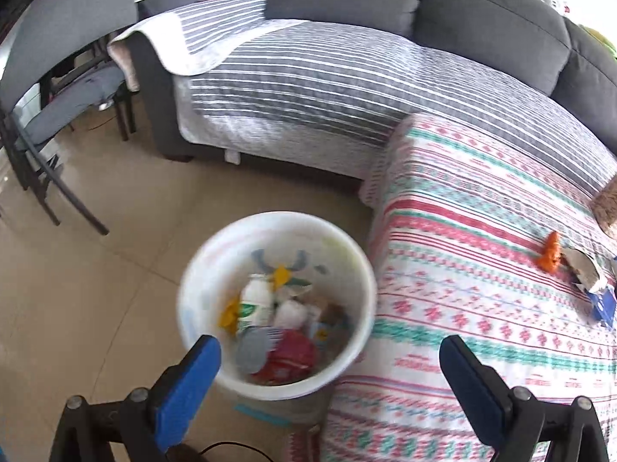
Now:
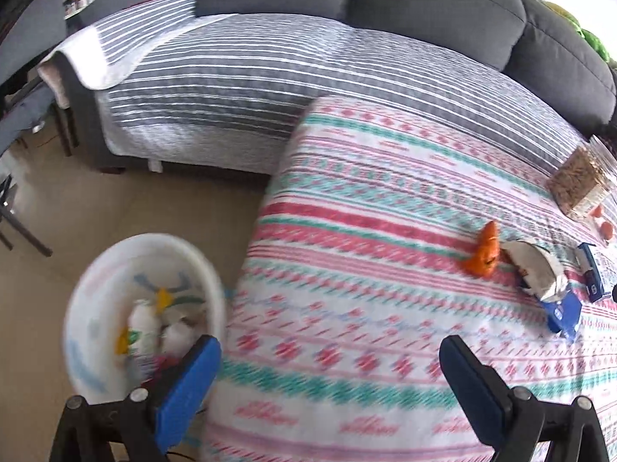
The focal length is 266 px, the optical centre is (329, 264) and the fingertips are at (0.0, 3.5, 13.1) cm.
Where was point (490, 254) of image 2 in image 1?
[555, 255]
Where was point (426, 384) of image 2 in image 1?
[520, 345]
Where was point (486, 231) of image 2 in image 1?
[550, 238]
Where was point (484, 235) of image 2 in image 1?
[549, 240]
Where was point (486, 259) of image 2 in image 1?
[553, 258]
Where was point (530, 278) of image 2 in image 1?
[581, 277]
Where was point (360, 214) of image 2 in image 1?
[468, 216]
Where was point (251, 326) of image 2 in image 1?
[403, 294]
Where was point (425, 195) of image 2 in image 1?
[507, 206]
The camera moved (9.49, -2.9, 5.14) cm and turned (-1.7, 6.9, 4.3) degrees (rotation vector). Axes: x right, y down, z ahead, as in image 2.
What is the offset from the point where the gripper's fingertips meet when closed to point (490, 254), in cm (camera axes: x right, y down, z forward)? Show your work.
Same point in image 1: (555, 255)
Lens distortion: too large to triangulate
Depth by eye ≈ 22.3 cm
Right of the camera ≈ 15.6 cm
Down from the camera ≈ -1.0 cm
From the fingertips = (right, down, depth) - fingertips = (15.6, -1.0, 22.3) - (0.0, 3.5, 13.1) = (15.6, -4.5, 9.2) cm
Would closing now pinch that exact spot? no
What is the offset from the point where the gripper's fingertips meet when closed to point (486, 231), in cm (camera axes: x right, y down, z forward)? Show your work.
Same point in image 1: (550, 238)
Lens distortion: too large to triangulate
Depth by eye ≈ 24.1 cm
Right of the camera ≈ 16.3 cm
Down from the camera ≈ -3.4 cm
From the fingertips = (right, down, depth) - fingertips = (16.3, -3.4, 24.1) - (0.0, 3.5, 13.1) = (16.3, -6.9, 11.0) cm
Would closing now pinch that exact spot? no
